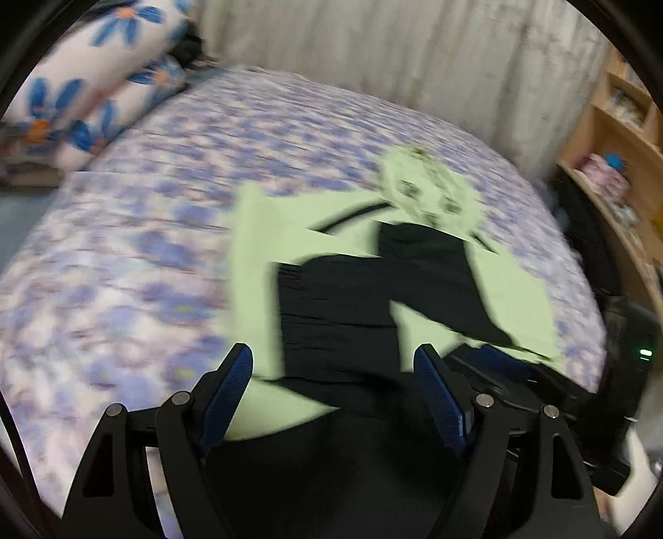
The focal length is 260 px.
Now determine: point (506, 302) or point (261, 360), which is farther from the camera?
point (506, 302)
Now determine: point (410, 163) or point (419, 123), which is farther from the camera?
point (419, 123)
Now determine: point (299, 174) or point (500, 97), which is farther from the camera?
point (500, 97)
Please report the distance between the lens and point (538, 341).
0.33 m
